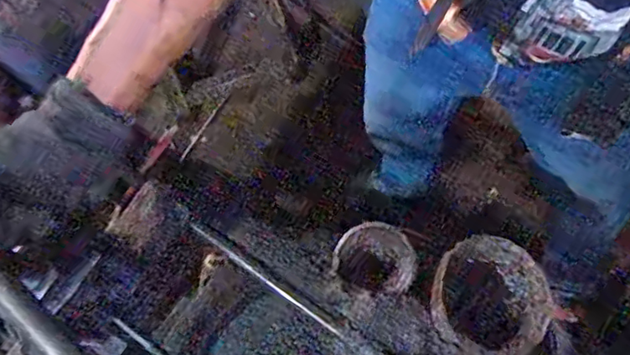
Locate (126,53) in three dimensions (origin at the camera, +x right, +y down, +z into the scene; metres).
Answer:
(-0.141, -0.093, 0.418)

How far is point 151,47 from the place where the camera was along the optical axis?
41.8cm

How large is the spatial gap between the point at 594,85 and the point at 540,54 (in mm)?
85

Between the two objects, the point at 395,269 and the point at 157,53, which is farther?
the point at 395,269

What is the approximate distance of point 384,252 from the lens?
1.922 feet

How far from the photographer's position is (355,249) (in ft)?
1.94

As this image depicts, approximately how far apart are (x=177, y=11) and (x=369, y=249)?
1.018 ft

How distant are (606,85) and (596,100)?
0.95 inches

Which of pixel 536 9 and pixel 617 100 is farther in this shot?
pixel 617 100

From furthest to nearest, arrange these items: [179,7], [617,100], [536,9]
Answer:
1. [617,100]
2. [536,9]
3. [179,7]

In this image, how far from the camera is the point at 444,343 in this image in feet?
1.77

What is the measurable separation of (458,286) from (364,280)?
0.10 meters

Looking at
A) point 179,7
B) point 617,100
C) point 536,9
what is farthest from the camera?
point 617,100

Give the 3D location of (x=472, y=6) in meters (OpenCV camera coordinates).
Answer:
(0.145, -0.158, 0.515)

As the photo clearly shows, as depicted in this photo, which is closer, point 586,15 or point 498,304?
point 586,15

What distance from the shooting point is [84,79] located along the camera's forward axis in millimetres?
420

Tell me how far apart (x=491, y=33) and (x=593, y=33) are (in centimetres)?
9.6

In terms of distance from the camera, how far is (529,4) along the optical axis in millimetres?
472

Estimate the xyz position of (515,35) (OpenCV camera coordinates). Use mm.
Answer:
(182, -129, 508)

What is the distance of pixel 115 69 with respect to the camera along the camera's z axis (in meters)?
0.42

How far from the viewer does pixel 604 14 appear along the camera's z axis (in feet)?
1.44

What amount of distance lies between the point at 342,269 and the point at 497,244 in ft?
0.55

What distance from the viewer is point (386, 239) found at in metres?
0.59
